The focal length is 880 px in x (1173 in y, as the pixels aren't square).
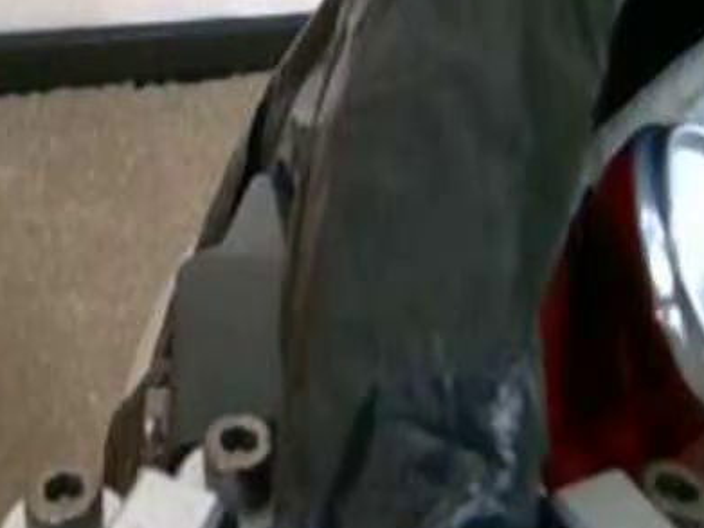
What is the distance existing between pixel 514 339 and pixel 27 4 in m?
0.624

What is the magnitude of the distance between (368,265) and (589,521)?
0.029 m

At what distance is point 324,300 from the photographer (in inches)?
3.29

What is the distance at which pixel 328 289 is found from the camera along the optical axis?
3.29 inches

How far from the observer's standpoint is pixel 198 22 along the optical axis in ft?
2.340

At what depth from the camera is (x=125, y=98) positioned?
698 mm

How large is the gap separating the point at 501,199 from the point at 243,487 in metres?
0.034

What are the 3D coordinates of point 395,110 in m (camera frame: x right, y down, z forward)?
(0.004, -0.011, 0.087)

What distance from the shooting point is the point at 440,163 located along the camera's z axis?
85 millimetres

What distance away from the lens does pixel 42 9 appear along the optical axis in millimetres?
639

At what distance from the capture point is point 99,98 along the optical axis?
0.689 meters

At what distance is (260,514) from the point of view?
3.62 inches

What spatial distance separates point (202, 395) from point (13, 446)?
0.539 m

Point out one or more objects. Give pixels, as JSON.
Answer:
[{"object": "red can", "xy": [703, 292]}]

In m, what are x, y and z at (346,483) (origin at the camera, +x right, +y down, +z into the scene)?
(-0.001, 0.015, 0.079)
